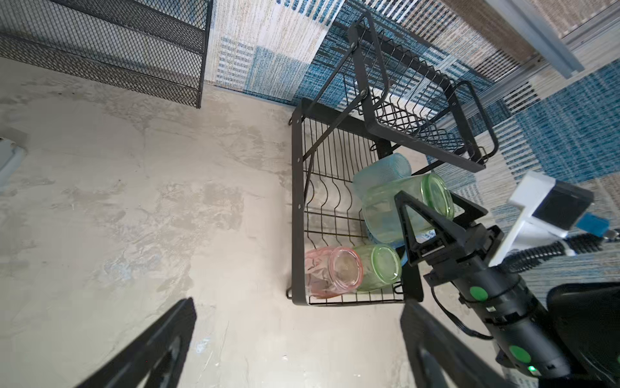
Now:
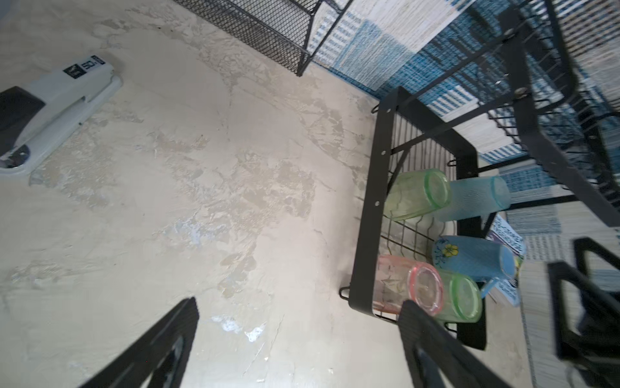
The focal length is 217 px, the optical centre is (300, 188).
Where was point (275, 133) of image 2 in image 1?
[195, 161]
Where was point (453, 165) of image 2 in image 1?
[374, 149]
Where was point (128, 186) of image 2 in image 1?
[48, 244]
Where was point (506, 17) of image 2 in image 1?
[351, 29]
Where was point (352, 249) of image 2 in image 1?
[289, 244]
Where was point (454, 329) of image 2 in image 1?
[401, 291]
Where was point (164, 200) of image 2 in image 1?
[89, 248]
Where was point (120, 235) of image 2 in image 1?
[46, 291]
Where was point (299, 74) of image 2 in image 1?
[198, 107]
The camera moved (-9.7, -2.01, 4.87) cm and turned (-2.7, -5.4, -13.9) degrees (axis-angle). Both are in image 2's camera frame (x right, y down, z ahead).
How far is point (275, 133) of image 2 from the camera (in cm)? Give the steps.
Match in image 1: (195, 161)
Lens distortion: small
Without the rotation = (195, 161) rotated by (2.7, 5.4, 13.9) degrees = (229, 130)
Disparity in x = 229 - 275 = -46 px
Pixels from centre = 229 - 300 = -71 px
Depth = (focal length × move right - pixels from centre × move ahead) / disparity = (217 × (-9.7) - (-71) × 4.87) / (-46) = (-2104.9 - (-345.77)) / (-46) = -1759.13 / (-46) = 38.2 cm
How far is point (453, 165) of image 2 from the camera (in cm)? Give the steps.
Match in image 1: (374, 149)
Lens distortion: small
Without the rotation = (374, 149) rotated by (2.7, 5.4, 13.9) degrees = (407, 159)
Disparity in x = 407 - 453 = -46 px
Pixels from centre = 407 - 300 = 107 px
Depth = (focal length × move right - pixels from centre × move ahead) / disparity = (217 × (-9.7) - 107 × 4.87) / (-46) = (-2104.9 - 521.09) / (-46) = -2625.99 / (-46) = 57.1 cm
